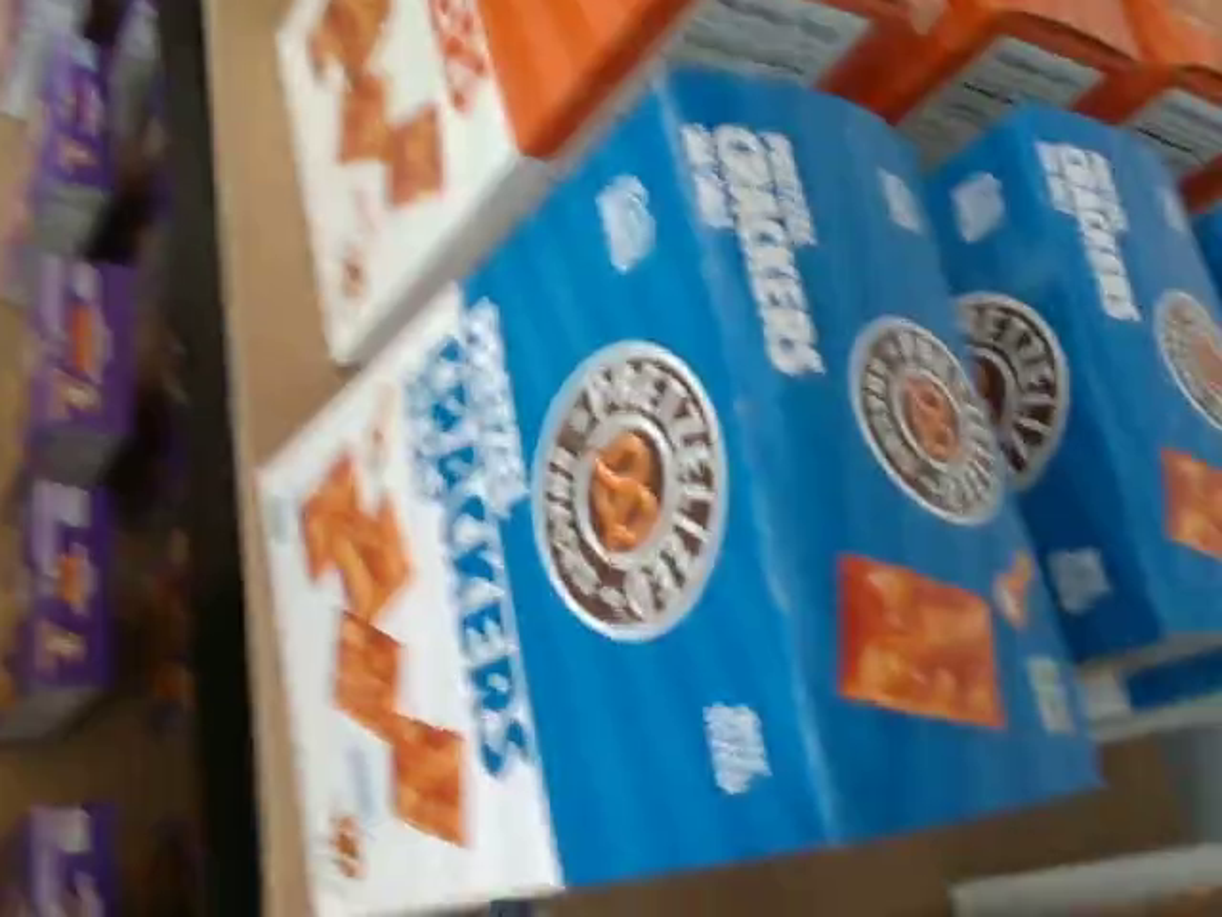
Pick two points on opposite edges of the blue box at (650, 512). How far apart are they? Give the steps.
True size ~ 13.7 cm
Opposite edges: (589, 158), (711, 865)
Apparent size = sqrt((711 - 589)**2 + (865 - 158)**2) = 717 px
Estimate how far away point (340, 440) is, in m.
0.319
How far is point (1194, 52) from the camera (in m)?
0.320
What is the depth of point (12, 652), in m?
0.785
